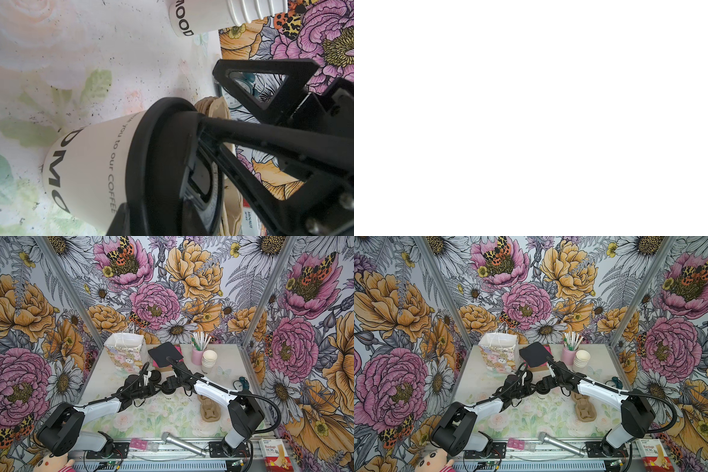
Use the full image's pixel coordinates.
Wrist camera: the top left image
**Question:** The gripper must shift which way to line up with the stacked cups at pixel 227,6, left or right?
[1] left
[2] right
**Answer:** [2] right

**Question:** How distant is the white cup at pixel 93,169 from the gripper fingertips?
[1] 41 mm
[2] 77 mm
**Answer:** [1] 41 mm

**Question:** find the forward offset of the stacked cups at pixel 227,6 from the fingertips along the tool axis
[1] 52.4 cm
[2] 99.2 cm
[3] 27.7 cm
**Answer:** [3] 27.7 cm

